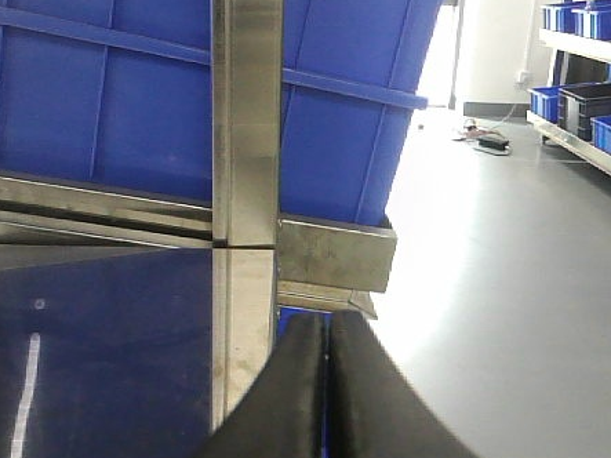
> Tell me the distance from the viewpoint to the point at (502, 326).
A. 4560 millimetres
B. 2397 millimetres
B.
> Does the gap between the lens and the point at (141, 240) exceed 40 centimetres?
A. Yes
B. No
A.
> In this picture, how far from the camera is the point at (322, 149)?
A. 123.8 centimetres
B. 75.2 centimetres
B.
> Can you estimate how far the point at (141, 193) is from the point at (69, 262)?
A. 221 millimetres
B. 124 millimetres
B.
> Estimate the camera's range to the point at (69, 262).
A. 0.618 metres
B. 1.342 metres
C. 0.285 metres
A.
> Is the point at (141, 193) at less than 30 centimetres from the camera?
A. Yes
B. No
B.
